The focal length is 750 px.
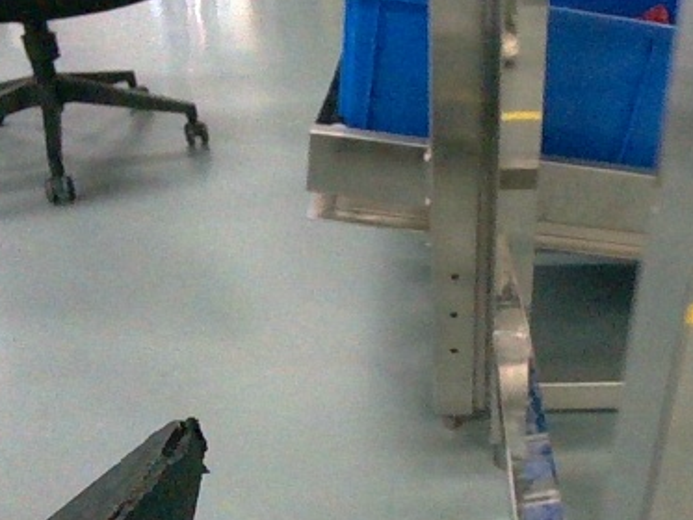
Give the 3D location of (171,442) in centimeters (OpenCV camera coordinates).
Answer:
(-2.1, 2.3, 9.4)

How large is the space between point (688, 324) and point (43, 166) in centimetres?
177.2

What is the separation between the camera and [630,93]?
77.4 centimetres

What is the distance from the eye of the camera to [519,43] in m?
0.606

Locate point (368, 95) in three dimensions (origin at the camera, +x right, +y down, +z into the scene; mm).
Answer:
(25, -179, 813)

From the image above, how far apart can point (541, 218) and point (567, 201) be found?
0.112 ft

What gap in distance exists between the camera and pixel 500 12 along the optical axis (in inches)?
24.12

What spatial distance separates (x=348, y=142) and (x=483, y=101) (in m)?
0.160

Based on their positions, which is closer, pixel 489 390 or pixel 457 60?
pixel 457 60

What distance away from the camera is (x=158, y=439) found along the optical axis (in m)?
0.095

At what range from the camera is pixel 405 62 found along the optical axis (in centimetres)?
78.5

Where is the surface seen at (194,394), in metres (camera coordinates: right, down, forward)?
(-0.201, 0.180, 1.013)

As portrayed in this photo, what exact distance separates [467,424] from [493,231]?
0.283 metres

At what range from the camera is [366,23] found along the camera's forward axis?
77.4 cm

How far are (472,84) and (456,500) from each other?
1.489 ft

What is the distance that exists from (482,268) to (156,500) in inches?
28.42

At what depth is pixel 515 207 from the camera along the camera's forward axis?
0.682 meters

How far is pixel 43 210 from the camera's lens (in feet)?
5.066

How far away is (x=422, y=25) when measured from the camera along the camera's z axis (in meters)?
0.758
